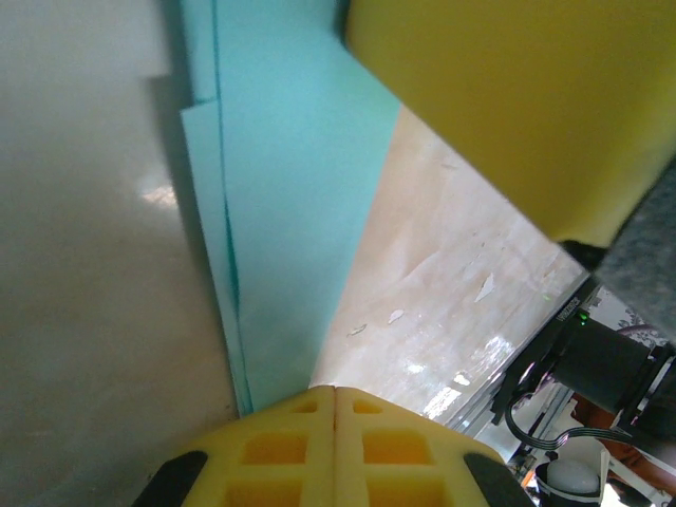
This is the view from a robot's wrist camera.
How should the jaws travel relative to themselves to get to the paper @ x=289, y=142, in cm?
0.6 centimetres left, then 6.1 centimetres up, then 1.1 centimetres back
